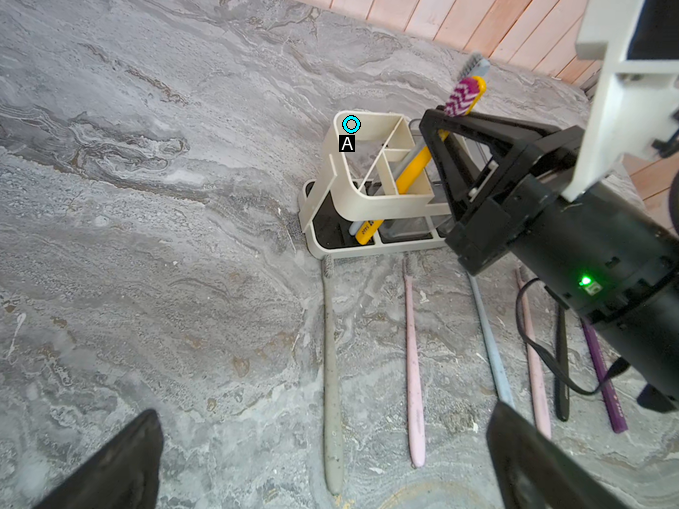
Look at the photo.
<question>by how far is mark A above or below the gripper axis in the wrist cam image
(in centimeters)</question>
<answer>Around 4 centimetres up, I think.</answer>
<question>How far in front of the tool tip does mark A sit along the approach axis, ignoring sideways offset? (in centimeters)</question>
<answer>21 centimetres forward.</answer>
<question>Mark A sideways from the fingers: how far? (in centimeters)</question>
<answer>2 centimetres right to line up with mark A.</answer>
